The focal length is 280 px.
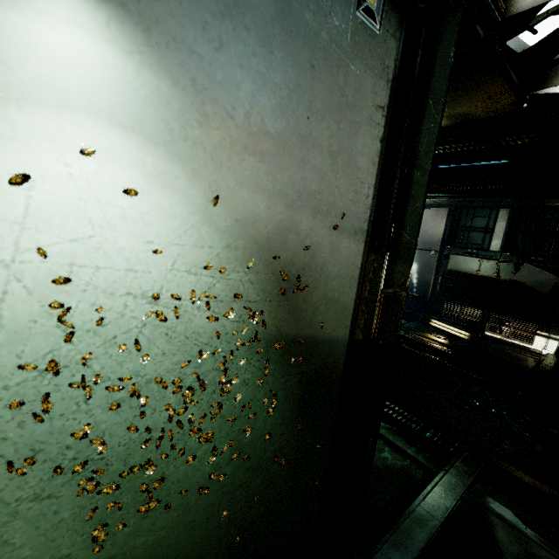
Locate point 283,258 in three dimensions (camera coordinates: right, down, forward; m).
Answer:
(0.01, -0.07, 1.01)

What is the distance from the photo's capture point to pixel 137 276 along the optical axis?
28.4 inches

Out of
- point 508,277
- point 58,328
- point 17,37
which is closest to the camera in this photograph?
point 17,37

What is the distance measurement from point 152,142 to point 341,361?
119cm

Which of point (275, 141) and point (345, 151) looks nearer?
point (275, 141)

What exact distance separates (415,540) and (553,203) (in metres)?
9.19

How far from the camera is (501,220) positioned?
376 inches

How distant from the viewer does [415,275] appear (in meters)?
11.9

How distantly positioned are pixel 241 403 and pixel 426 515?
335 centimetres

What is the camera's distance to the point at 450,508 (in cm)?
312

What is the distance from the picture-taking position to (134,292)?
2.38 ft

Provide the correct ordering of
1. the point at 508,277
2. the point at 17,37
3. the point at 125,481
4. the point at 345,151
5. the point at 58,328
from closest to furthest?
the point at 17,37 → the point at 58,328 → the point at 125,481 → the point at 345,151 → the point at 508,277

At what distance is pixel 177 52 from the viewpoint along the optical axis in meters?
0.67

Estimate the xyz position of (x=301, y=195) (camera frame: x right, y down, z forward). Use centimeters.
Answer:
(8, -30, 100)

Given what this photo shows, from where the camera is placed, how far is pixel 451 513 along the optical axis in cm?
306

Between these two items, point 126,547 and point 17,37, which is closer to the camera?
point 17,37

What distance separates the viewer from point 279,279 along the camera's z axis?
102 cm

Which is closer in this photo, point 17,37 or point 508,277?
point 17,37

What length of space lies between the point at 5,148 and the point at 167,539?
123 centimetres

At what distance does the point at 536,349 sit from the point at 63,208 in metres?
12.3

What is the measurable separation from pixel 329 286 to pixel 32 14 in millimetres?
1094

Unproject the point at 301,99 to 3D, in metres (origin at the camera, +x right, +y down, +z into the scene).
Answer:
(0.07, -0.59, 0.92)

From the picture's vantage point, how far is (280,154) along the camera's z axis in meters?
0.91
